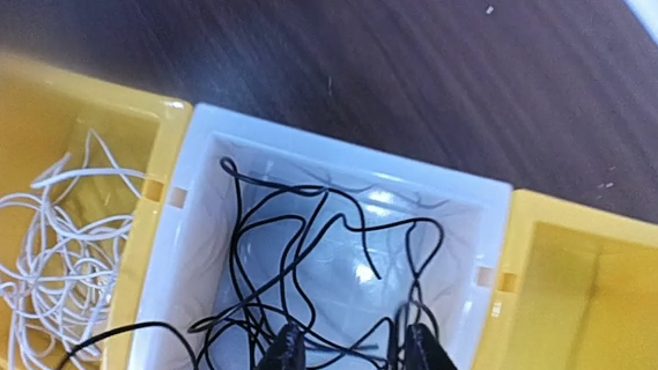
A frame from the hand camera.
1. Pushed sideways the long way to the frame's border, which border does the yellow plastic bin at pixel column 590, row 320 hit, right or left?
Left.
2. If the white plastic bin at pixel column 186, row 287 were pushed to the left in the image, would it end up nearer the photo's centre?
No.
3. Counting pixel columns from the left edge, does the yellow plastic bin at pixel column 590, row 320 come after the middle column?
Yes.
